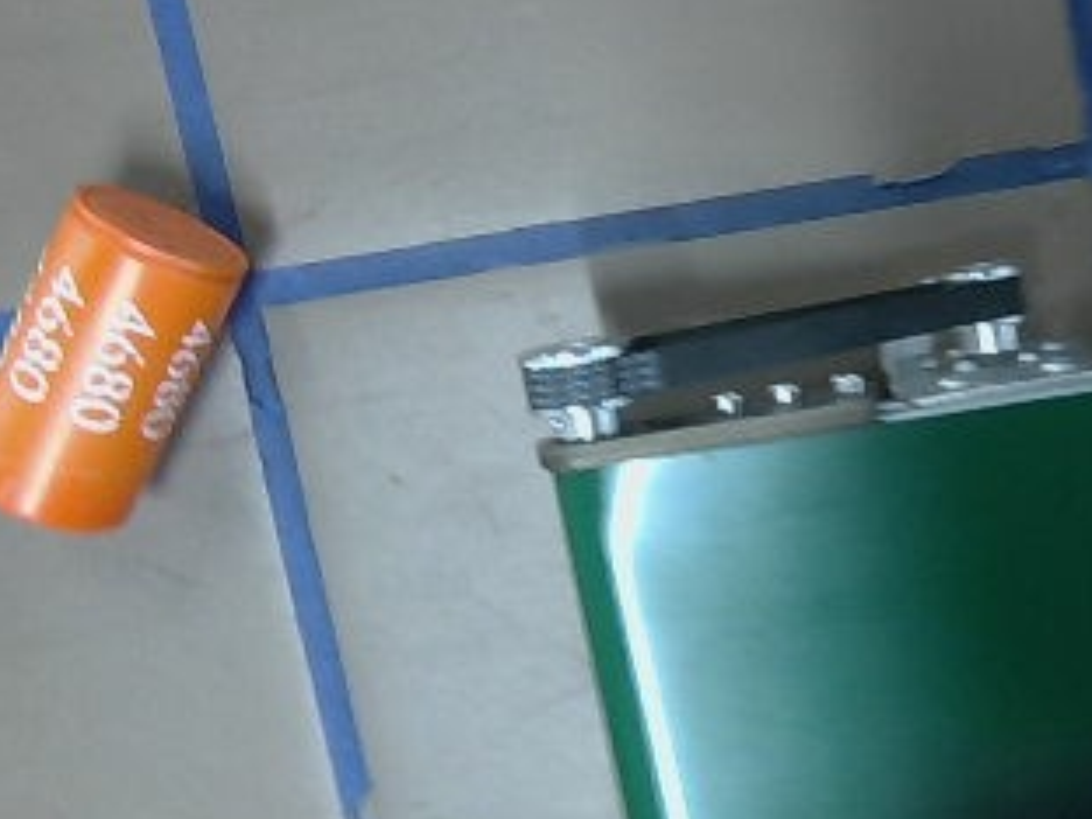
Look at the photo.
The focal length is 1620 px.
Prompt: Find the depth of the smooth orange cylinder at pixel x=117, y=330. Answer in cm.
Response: 40.8cm

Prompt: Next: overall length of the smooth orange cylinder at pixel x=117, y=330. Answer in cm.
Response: 8.9cm

